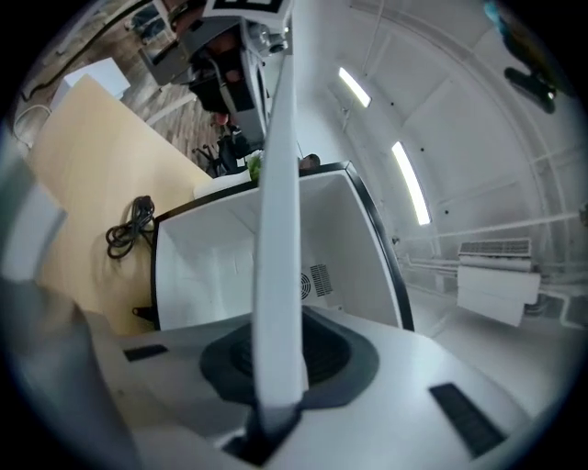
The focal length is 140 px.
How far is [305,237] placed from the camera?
0.420m

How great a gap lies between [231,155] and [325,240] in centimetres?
212.7

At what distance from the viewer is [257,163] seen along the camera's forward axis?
43.2cm

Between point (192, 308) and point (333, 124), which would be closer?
point (192, 308)

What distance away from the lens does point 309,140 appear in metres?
3.055

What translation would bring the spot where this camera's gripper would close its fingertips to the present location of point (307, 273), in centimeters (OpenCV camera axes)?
(4.3, 5.2, 28.0)

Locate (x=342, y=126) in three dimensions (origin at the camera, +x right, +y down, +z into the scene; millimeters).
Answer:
(1272, -2958, 3041)

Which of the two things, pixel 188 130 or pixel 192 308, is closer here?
pixel 192 308

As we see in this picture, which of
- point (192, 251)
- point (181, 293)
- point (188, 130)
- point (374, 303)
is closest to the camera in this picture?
point (374, 303)

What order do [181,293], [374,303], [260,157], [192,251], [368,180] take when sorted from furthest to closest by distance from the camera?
[368,180], [260,157], [192,251], [181,293], [374,303]

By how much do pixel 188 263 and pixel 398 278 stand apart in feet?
1.460

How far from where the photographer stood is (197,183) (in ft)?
1.580

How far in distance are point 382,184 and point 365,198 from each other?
314.7 cm

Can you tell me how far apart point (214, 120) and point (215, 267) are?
3596 millimetres

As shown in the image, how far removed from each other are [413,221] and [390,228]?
599 millimetres

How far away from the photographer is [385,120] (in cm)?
185.5

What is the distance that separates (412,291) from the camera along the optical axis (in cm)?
210.3

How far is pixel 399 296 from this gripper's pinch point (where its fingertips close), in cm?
18.1

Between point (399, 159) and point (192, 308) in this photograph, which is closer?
point (192, 308)

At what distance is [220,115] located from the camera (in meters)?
0.137

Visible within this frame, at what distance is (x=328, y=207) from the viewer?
33.5cm

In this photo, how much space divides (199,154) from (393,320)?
2.578 metres

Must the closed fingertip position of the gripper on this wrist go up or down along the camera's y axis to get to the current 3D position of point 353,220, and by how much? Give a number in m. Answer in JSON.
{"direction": "up", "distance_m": 0.082}

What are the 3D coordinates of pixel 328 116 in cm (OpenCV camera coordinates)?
(94.1, -336.5, 310.6)

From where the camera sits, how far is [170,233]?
25.6 centimetres

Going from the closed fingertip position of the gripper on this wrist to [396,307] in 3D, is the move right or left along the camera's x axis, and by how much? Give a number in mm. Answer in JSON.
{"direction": "right", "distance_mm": 159}

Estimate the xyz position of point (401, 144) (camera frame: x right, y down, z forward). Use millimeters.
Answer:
(1469, -1272, 1432)
